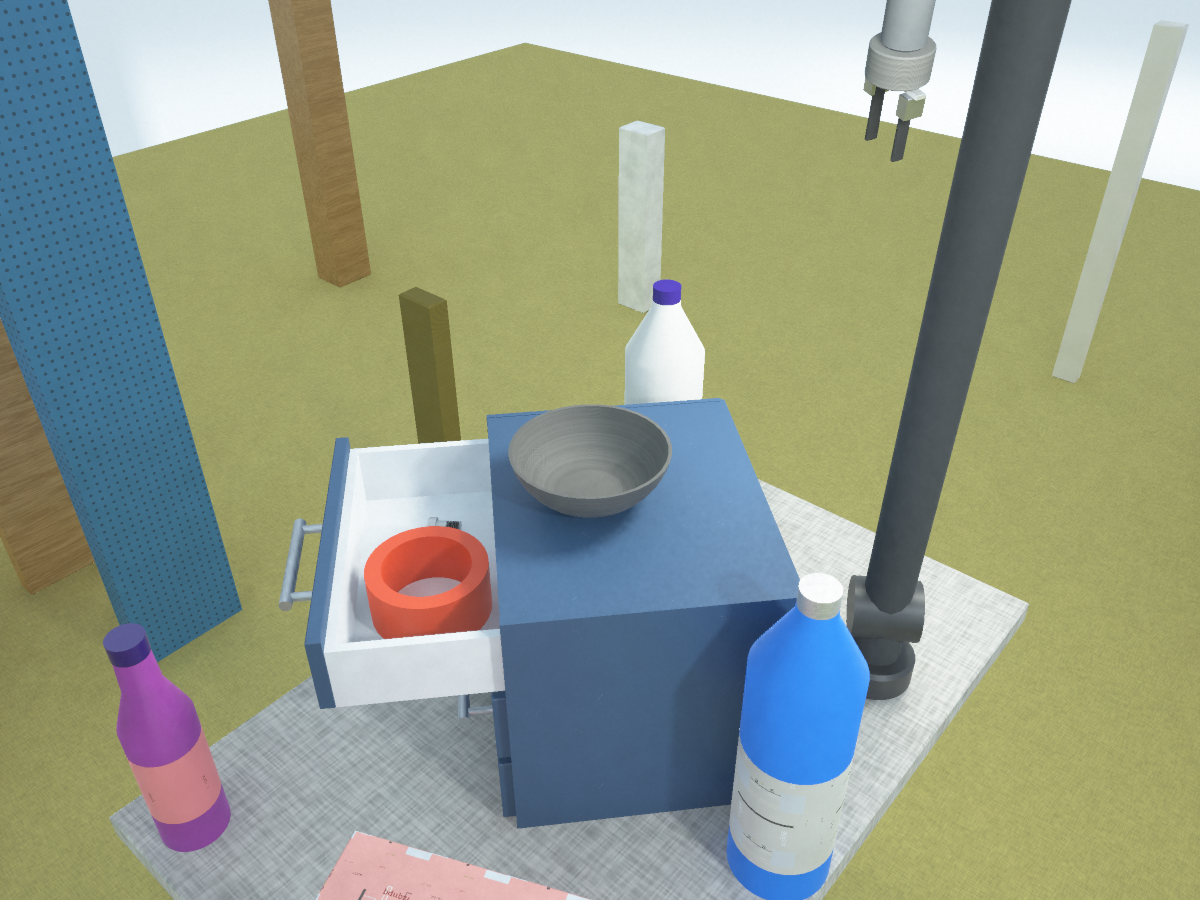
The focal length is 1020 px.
The bowl at pixel (x=590, y=458) sits 91.4 cm from the camera.
Comparing how far the surface at (x=670, y=126) and the surface at (x=145, y=779) are from the camera, the farther is the surface at (x=670, y=126).
Comparing the bottle at pixel (x=165, y=746) with the surface at (x=675, y=200), the nearer to the camera is the bottle at pixel (x=165, y=746).
The vector from the bottle at pixel (x=165, y=746) to the bowl at pixel (x=590, y=458) has a length of 42.0 cm.
The camera sees the surface at (x=1037, y=86) at a depth of 64.4 cm.
In this photo, of the surface at (x=510, y=760) and the surface at (x=326, y=165), the one closer to the camera is the surface at (x=510, y=760).
